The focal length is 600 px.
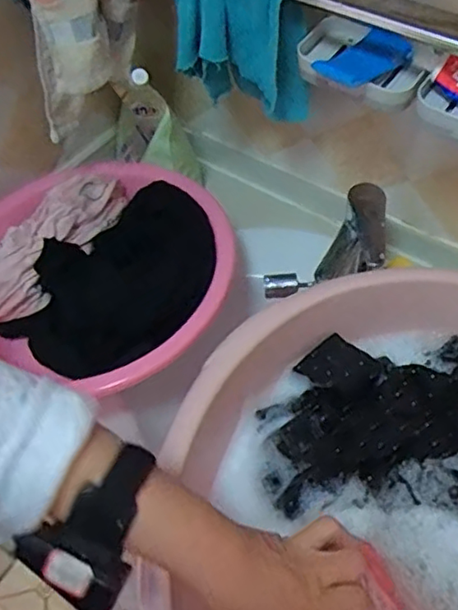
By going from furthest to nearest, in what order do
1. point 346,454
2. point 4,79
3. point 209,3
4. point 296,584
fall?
point 4,79
point 209,3
point 346,454
point 296,584

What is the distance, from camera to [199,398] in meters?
0.528

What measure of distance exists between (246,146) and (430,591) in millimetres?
591

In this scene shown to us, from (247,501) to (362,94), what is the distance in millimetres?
383

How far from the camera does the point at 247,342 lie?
1.795 ft

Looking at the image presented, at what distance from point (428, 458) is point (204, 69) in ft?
1.444

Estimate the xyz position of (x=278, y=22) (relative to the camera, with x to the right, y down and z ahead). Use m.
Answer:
(0.048, -0.280, 0.560)

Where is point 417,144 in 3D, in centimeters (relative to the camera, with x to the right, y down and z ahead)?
(22.2, -18.9, 67.4)

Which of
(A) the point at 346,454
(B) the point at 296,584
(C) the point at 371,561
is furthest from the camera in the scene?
(A) the point at 346,454

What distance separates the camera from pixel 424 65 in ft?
1.828

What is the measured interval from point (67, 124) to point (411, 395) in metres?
0.488

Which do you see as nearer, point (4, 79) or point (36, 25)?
point (36, 25)

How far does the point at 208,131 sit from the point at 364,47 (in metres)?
0.352

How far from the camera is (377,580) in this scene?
1.395 feet

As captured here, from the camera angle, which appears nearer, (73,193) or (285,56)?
(285,56)

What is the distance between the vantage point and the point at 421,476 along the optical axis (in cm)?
53.4

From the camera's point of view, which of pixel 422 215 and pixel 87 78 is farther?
pixel 422 215

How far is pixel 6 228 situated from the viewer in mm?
764

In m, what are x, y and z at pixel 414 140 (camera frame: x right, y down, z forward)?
(0.218, -0.192, 0.670)

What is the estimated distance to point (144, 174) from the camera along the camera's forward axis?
77.8cm

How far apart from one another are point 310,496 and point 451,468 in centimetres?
12.5

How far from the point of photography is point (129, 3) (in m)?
0.615

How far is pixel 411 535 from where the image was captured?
53.2 cm
